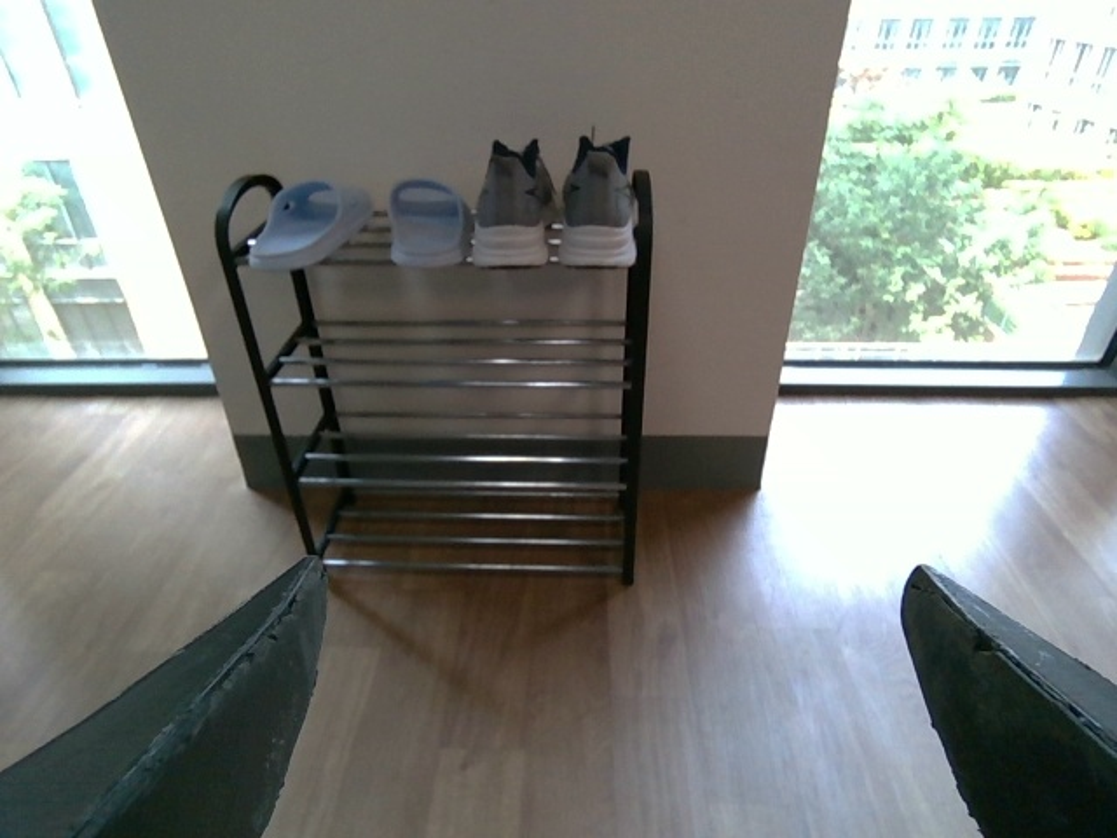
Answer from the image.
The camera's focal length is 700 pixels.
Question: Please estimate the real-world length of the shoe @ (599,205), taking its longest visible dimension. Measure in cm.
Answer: roughly 12.2 centimetres

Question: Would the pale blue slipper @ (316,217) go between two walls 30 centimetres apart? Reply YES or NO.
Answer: YES

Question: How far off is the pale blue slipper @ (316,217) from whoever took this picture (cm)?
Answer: roughly 78.8 centimetres

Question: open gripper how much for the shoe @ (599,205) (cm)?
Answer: roughly 7.6 centimetres

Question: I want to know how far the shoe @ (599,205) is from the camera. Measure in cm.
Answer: roughly 74.1 centimetres

